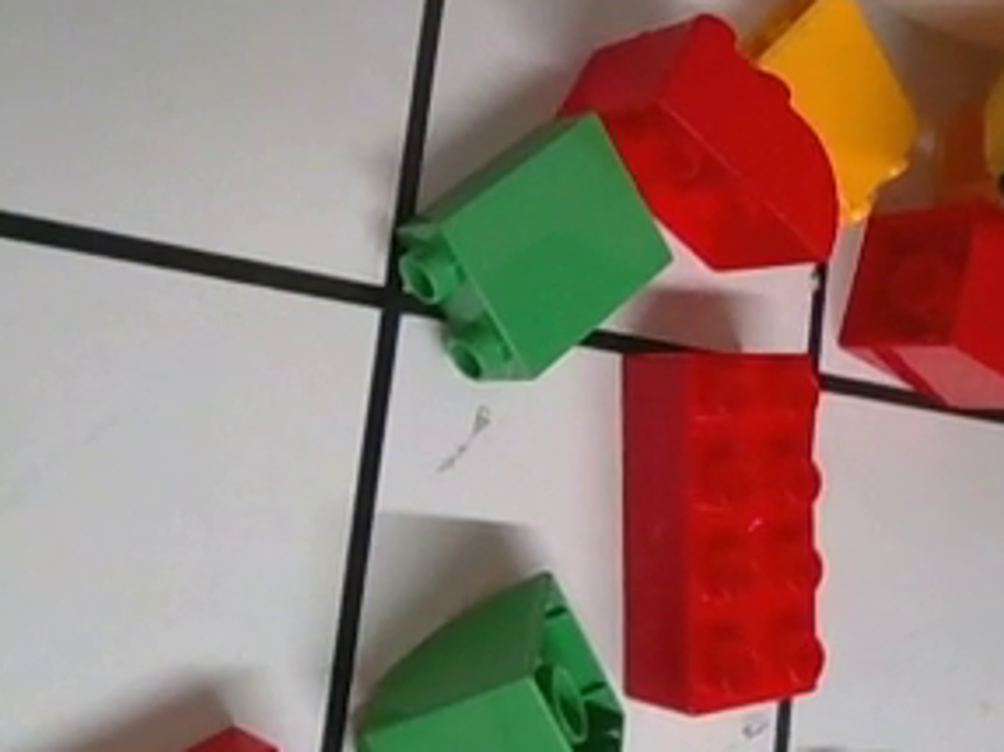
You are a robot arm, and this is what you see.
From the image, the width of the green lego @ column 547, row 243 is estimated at 4 cm.
